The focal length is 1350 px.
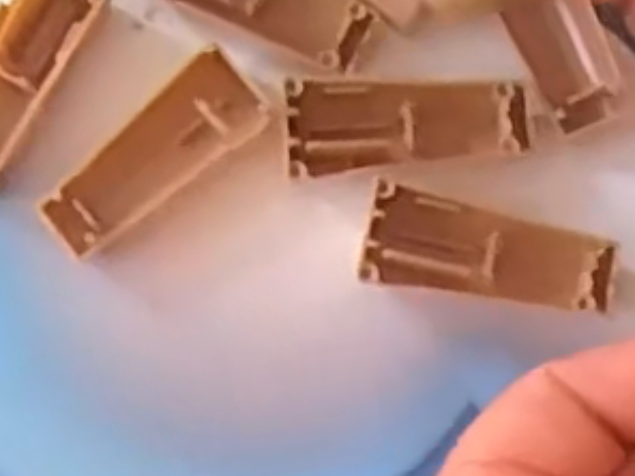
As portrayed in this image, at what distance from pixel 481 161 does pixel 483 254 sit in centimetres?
1.9

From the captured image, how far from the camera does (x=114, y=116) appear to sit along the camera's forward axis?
27.7 centimetres

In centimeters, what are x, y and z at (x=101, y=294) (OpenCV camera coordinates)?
(-4.3, 1.1, 26.9)

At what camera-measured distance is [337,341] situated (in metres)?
0.27

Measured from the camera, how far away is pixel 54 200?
26.8 cm

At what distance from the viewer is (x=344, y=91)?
27.0cm

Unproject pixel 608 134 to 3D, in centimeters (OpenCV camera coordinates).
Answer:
(5.8, -2.1, 27.1)

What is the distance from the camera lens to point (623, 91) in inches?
10.70

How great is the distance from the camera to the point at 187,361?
0.27m

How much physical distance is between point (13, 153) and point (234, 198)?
0.04 meters

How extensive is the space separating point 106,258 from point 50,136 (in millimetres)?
28

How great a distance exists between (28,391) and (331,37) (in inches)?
3.69

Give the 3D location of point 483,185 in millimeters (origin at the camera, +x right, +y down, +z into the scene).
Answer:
(33, -10, 267)

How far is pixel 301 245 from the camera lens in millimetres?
274

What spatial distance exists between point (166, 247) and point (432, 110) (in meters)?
0.06

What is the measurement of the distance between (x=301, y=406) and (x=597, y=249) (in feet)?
0.22

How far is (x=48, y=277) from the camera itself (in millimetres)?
269

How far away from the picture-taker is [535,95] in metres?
0.27
